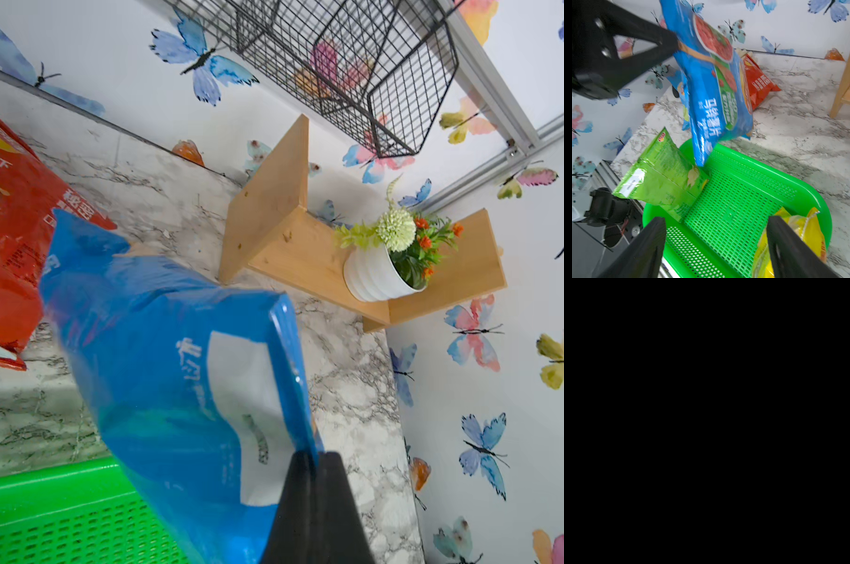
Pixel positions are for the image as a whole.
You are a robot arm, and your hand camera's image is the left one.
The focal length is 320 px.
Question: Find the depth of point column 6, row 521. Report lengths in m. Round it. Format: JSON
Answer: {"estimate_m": 0.30}

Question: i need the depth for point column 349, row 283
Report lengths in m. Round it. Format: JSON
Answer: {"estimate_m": 0.59}

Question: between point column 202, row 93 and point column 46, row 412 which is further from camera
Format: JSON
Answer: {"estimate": "point column 202, row 93"}

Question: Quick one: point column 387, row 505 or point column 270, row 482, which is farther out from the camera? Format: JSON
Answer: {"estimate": "point column 387, row 505"}

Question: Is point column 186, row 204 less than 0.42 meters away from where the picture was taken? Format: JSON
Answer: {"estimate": false}

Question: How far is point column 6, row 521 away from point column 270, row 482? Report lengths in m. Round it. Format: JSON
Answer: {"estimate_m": 0.35}

